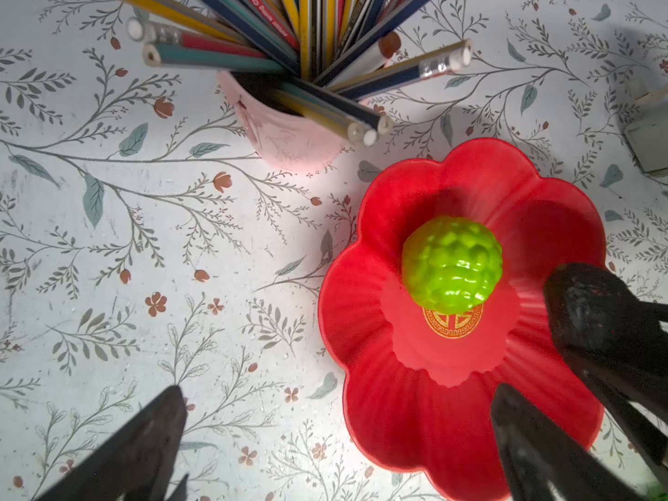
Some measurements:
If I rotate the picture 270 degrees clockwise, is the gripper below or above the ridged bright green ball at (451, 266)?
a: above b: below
b: below
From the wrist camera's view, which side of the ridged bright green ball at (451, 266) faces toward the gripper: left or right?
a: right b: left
b: left
